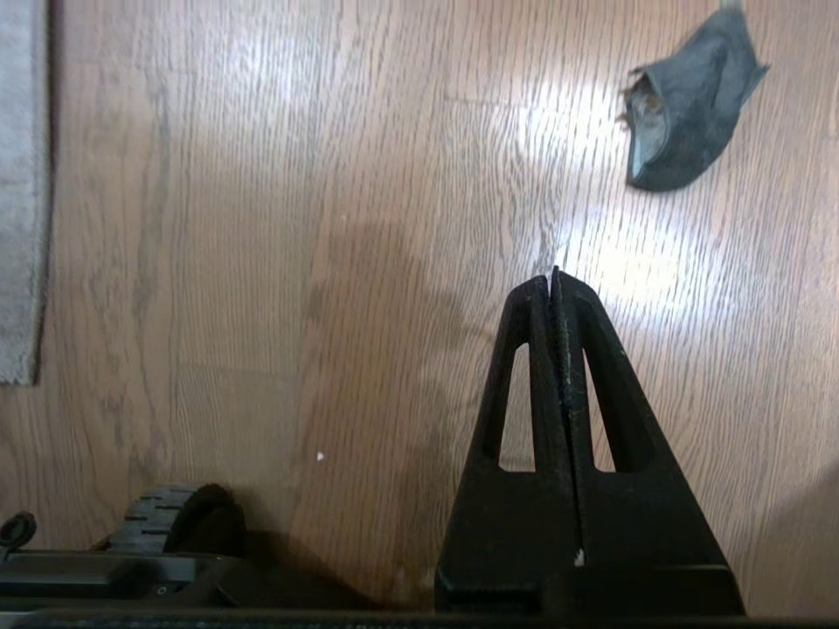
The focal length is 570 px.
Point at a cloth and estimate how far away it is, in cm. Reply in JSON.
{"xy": [688, 101], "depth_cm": 48.9}
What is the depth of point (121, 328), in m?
0.594
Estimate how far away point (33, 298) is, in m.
0.585
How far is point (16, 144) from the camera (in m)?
0.568
